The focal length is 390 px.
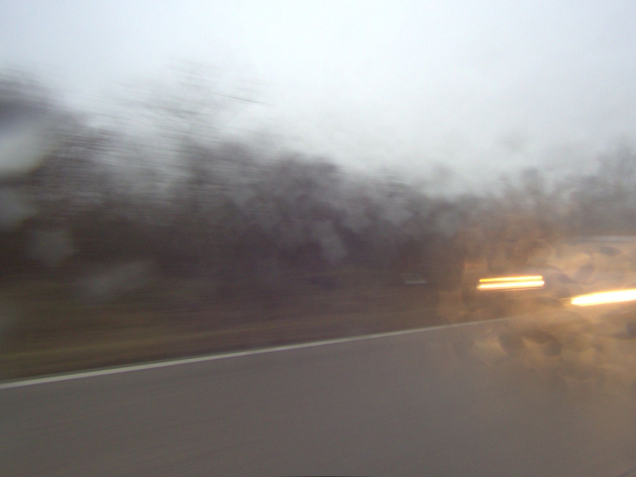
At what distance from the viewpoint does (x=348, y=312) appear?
28.2 ft

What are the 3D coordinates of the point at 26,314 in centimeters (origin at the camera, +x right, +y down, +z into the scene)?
(-492, 124, 674)

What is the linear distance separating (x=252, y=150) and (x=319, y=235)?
2927mm

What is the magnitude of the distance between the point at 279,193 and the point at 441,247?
6225 mm

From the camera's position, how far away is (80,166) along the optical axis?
8619 millimetres

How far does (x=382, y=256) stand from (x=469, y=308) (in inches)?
150

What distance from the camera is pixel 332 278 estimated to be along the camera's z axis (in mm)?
10129

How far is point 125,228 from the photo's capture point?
29.6 ft

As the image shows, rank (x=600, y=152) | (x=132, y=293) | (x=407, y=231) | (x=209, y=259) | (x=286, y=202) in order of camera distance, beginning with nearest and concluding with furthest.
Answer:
(x=132, y=293) < (x=209, y=259) < (x=286, y=202) < (x=407, y=231) < (x=600, y=152)

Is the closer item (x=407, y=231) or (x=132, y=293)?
(x=132, y=293)

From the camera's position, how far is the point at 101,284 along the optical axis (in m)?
7.80

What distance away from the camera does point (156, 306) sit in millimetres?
7783

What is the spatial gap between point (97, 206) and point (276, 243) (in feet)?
13.5

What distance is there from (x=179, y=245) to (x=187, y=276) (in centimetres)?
107

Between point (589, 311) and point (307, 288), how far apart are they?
5.75 metres

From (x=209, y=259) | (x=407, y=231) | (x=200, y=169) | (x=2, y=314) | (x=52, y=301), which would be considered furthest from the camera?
(x=407, y=231)

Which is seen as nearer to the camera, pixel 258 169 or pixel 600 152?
pixel 258 169

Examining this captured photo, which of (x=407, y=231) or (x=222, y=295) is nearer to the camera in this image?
(x=222, y=295)

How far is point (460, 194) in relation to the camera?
15.4m

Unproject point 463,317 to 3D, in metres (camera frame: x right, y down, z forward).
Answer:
(2.75, 1.44, 7.34)

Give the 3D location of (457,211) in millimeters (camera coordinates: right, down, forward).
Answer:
(5246, -971, 14614)

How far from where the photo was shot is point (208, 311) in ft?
26.4

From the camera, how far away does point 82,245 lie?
8273 mm
